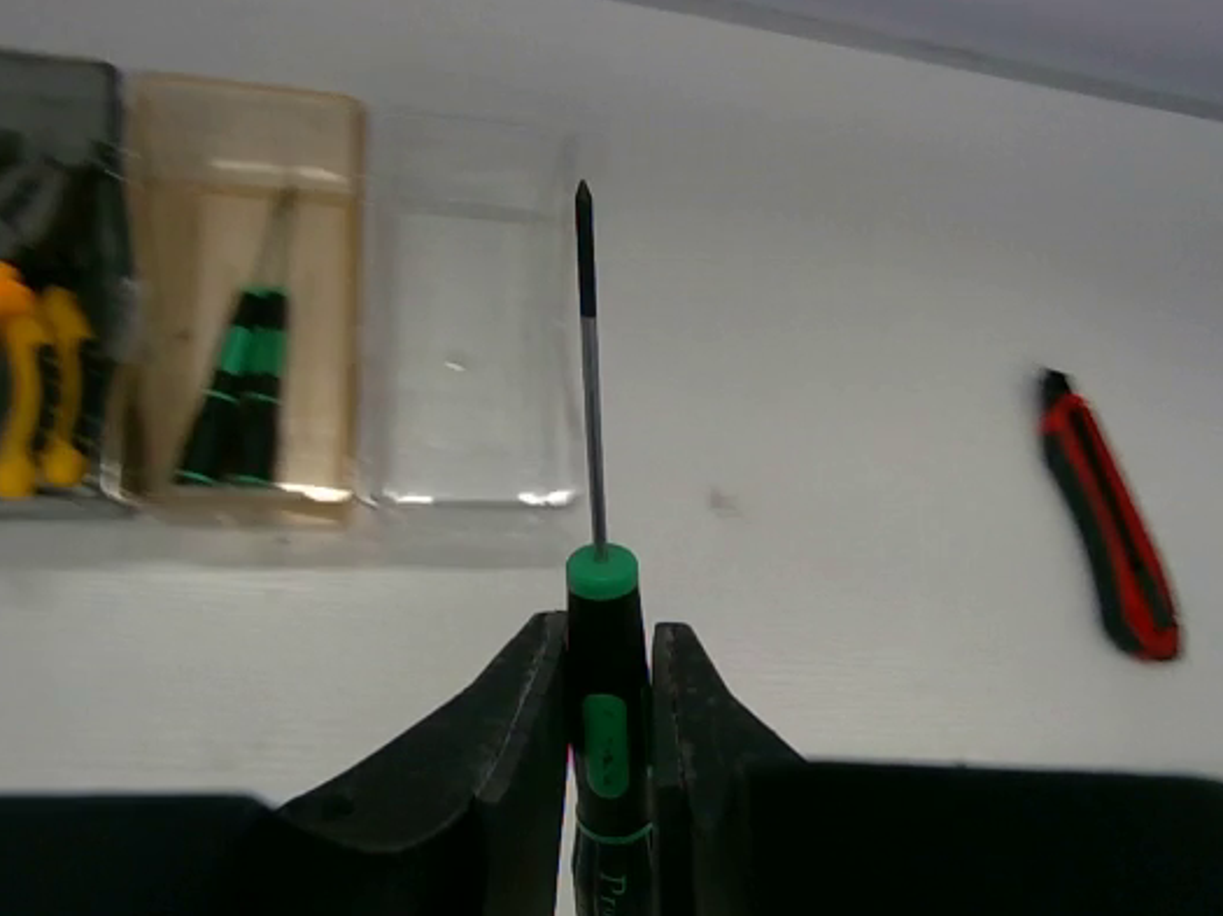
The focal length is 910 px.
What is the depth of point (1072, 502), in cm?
46.2
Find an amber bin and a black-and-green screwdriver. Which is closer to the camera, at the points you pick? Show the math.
Amber bin: pixel (217, 148), depth ≈ 36.3 cm
Black-and-green screwdriver: pixel (606, 623), depth ≈ 12.8 cm
Compare the depths: 12.8 < 36.3
Answer: black-and-green screwdriver
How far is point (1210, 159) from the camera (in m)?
0.541
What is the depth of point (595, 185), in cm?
43.6
